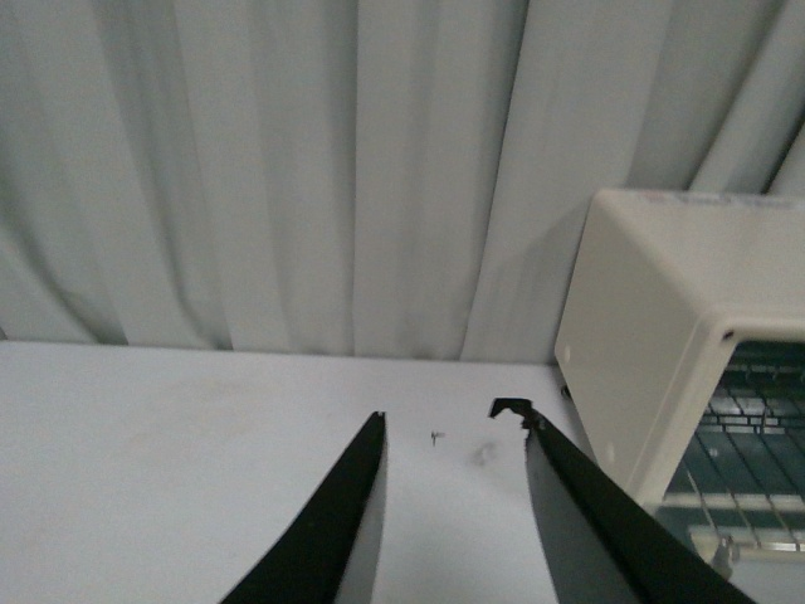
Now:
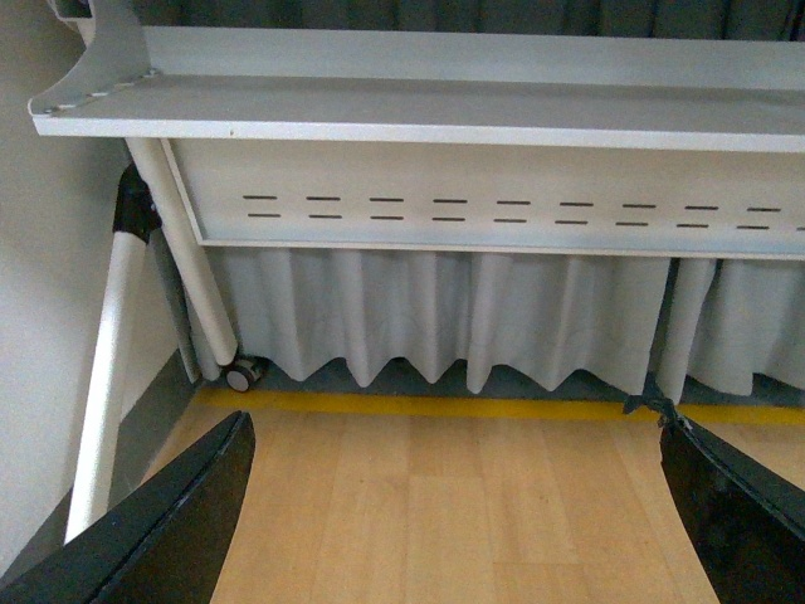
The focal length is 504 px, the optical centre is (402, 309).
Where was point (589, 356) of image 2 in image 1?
hidden
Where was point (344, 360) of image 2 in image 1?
hidden
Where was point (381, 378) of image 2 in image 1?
hidden
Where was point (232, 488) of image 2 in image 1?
on the gripper
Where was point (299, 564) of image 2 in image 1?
out of view
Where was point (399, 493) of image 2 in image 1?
hidden
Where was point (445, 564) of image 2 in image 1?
out of view
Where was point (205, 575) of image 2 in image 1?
on the gripper
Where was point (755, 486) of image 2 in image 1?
on the gripper
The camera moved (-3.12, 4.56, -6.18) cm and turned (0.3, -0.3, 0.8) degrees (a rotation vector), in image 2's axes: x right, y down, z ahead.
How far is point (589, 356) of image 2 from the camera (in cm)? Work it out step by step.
In image 1: hidden, so can't triangulate
Estimated depth ≈ 93.1 cm
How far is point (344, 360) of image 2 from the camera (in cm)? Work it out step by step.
In image 1: hidden, so can't triangulate
Estimated depth ≈ 99.4 cm
